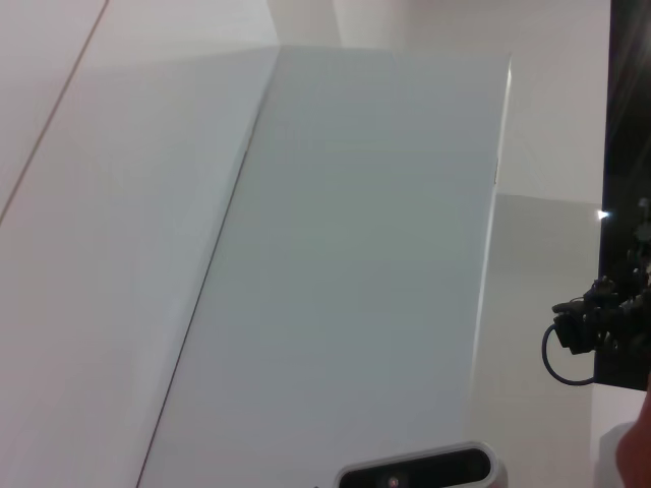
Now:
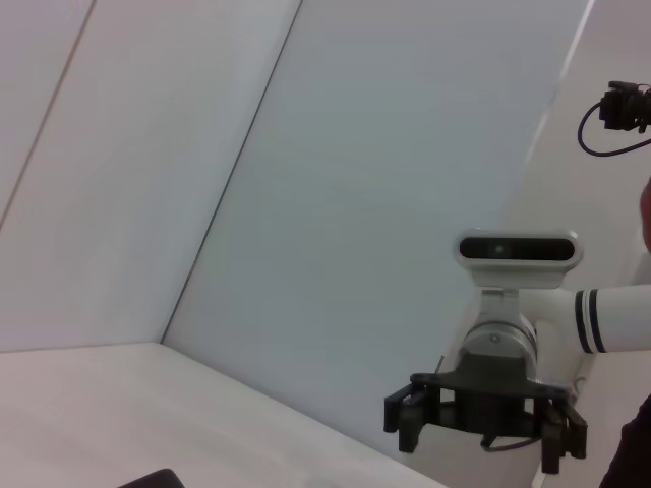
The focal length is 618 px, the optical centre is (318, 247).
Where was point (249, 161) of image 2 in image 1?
[163, 450]
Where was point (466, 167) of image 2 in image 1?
[408, 419]
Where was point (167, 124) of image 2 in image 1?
[55, 430]
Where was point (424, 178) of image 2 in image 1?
[365, 439]
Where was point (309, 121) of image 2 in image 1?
[228, 393]
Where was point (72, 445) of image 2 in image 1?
out of view
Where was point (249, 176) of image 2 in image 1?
[164, 469]
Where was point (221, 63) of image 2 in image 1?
[120, 348]
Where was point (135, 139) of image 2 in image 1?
[13, 458]
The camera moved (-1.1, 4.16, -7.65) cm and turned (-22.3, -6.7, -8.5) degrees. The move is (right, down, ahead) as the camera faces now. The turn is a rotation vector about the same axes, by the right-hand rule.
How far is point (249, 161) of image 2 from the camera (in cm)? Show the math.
Match in image 1: (163, 450)
Lens distortion: small
Without the rotation = (163, 450) rotated by (22.3, 6.7, 8.5) degrees = (234, 183)
Shift in y = 183 - 161 = 22 px
Pixels from centre = 183 - 247 = -64 px
Depth = (focal length * move down - pixels from centre * move ahead) / shift = (618 * 4.16 - (-64) * (-7.65)) / 22 = (2570.88 - 489.6) / 22 = 2081.28 / 22 = 94.6 cm
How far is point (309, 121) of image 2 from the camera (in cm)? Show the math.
Match in image 1: (228, 393)
Lens distortion: small
Without the rotation = (228, 393) rotated by (22.3, 6.7, 8.5) degrees = (300, 140)
Shift in y = 140 - 121 = 19 px
Pixels from centre = 140 - 247 = -107 px
Depth = (focal length * move down - pixels from centre * move ahead) / shift = (618 * 4.16 - (-107) * (-7.65)) / 19 = (2570.88 - 818.55) / 19 = 1752.33 / 19 = 92.2 cm
